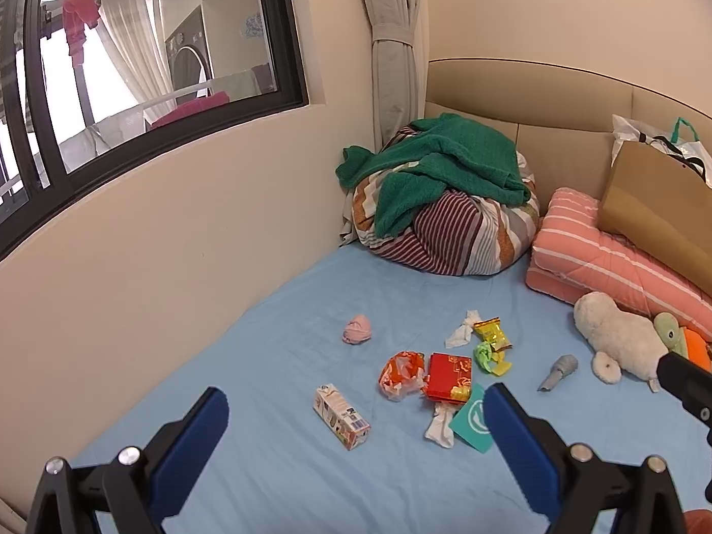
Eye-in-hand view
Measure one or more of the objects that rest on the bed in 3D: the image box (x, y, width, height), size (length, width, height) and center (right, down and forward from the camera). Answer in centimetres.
- milk carton: [314, 384, 57, 66]; [12.1, 5.0, 5.5]; [-2.8, 26.7, 50.7] cm
- orange plastic bag: [378, 351, 47, 50]; [9.8, 6.4, 5.5]; [9.0, 21.1, 56.4] cm

